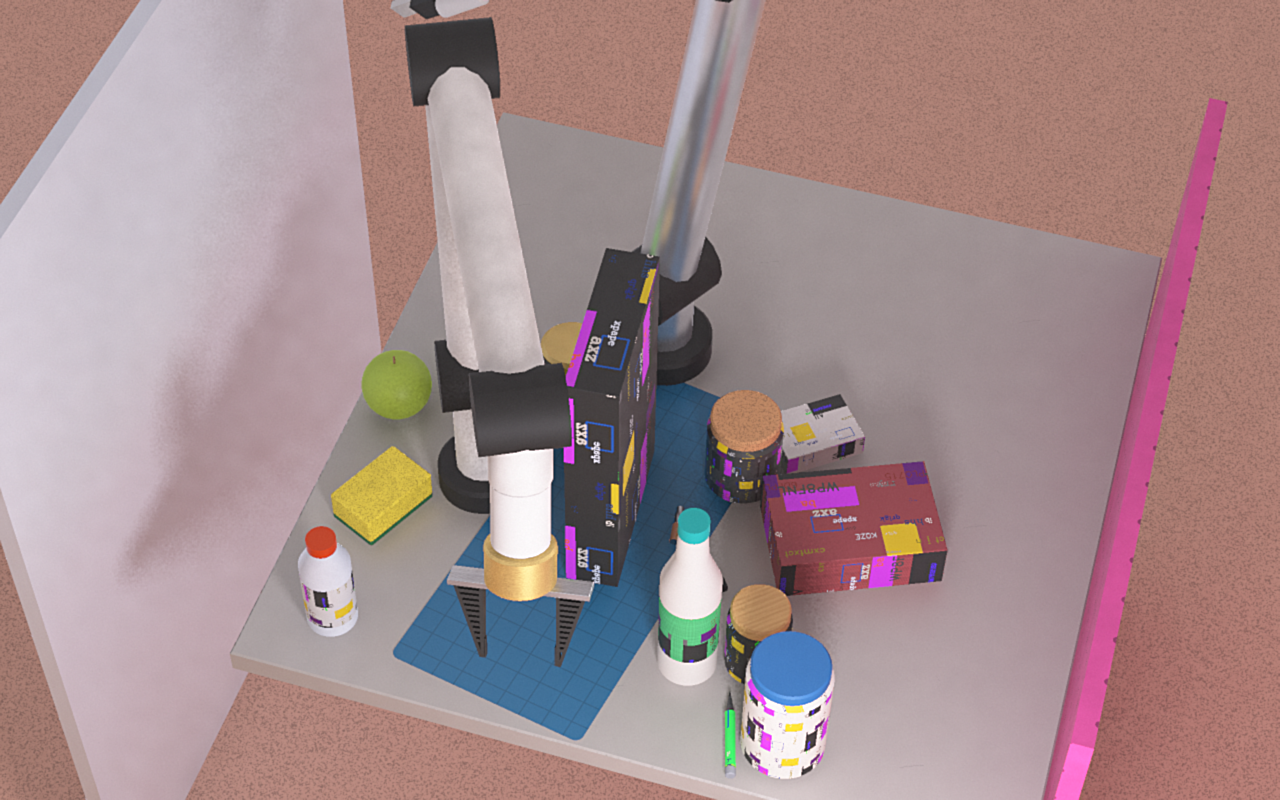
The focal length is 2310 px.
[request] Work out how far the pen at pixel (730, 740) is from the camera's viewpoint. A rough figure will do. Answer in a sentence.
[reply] The pen at pixel (730, 740) sits 2.2 metres from the camera.
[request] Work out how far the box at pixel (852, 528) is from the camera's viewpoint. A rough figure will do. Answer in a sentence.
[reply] The box at pixel (852, 528) sits 2.4 metres from the camera.
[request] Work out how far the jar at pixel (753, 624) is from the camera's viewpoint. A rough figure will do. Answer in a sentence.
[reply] The jar at pixel (753, 624) sits 2.2 metres from the camera.
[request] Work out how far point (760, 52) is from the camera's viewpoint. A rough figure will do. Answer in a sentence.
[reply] Point (760, 52) sits 3.8 metres from the camera.
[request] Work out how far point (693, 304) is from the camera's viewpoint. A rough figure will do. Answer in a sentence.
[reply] Point (693, 304) sits 2.5 metres from the camera.
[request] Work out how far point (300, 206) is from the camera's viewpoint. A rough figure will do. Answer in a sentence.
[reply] Point (300, 206) sits 2.8 metres from the camera.
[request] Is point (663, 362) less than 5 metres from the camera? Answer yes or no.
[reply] yes
